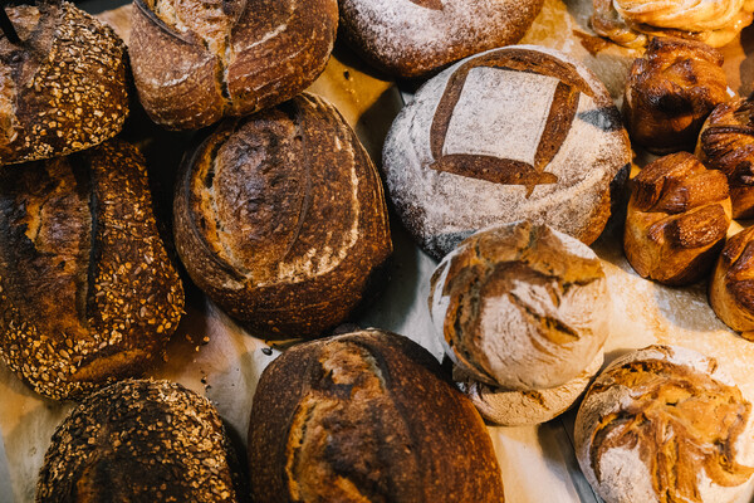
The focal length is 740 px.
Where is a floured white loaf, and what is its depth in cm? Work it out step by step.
Position in the image: (507, 149)
Endpoints: (386, 174), (620, 123)
Size in the image = sqrt((620 - 386)^2 + (174 - 123)^2) = 239 px
Actual size ≈ 22.0 cm
Depth = focal length * actual size / size in the image = 740 * 22.0 / 239 = 68.1 cm
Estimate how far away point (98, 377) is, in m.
0.683
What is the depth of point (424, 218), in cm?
70.7
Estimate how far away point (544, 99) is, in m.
0.671
